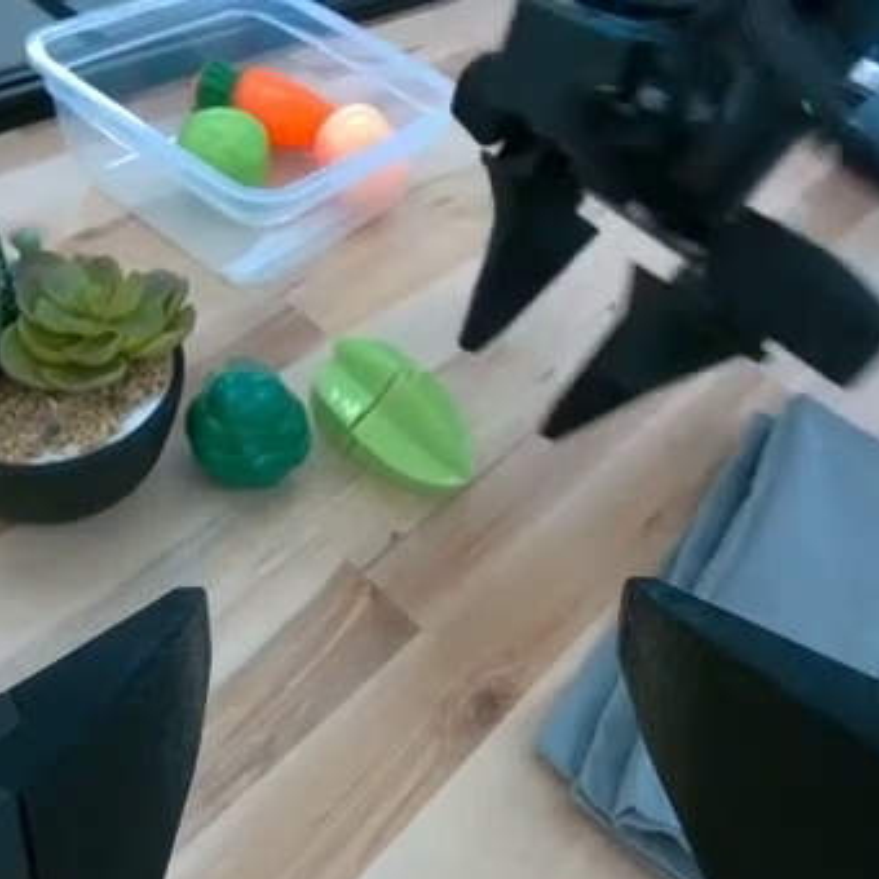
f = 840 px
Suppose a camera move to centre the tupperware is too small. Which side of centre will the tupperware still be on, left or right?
Left.
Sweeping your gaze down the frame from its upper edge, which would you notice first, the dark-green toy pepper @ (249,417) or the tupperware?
The tupperware.
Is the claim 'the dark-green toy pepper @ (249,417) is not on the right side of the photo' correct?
Yes.
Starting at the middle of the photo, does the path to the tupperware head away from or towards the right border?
Away from.
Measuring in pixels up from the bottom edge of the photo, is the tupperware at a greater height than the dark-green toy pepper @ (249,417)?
Yes.
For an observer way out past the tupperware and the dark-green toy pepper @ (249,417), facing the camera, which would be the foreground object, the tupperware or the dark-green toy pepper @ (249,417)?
The tupperware.
